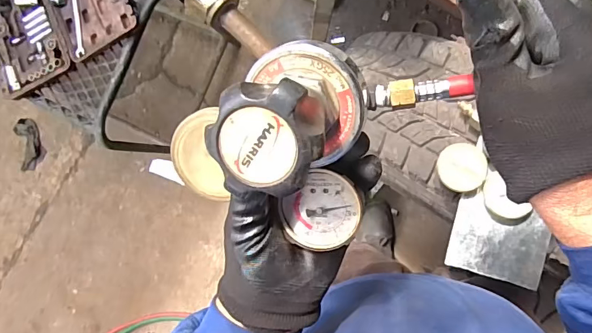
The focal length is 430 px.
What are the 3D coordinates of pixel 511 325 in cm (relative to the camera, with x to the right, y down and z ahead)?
(17.6, 12.9, 34.1)

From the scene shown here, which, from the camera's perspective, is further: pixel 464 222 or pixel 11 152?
pixel 11 152

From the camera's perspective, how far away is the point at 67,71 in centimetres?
113.9

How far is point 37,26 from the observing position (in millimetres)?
1145

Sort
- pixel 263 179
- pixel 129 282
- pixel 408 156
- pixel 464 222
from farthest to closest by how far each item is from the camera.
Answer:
pixel 129 282 > pixel 408 156 > pixel 464 222 > pixel 263 179

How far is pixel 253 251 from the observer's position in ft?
0.97

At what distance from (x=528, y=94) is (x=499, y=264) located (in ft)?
1.52

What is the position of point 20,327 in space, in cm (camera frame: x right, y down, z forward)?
(-103.2, 60.5, 177.7)

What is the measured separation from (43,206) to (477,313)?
1850mm

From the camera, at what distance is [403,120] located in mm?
697

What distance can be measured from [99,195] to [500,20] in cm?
172.9

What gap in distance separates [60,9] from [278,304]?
3.630 feet

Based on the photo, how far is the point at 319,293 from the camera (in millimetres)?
331

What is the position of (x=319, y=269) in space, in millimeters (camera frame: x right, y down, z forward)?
(19, 77, 327)

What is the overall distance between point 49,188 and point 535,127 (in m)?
1.93

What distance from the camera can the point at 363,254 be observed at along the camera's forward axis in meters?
0.80

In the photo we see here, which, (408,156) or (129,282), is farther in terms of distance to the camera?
(129,282)

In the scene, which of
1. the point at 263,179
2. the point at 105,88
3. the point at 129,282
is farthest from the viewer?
the point at 129,282

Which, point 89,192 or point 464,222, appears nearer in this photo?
point 464,222

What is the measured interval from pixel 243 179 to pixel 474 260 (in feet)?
1.70

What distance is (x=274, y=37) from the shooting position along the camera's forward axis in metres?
1.59

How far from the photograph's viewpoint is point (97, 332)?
1.73 m

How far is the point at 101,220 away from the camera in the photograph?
1722 millimetres
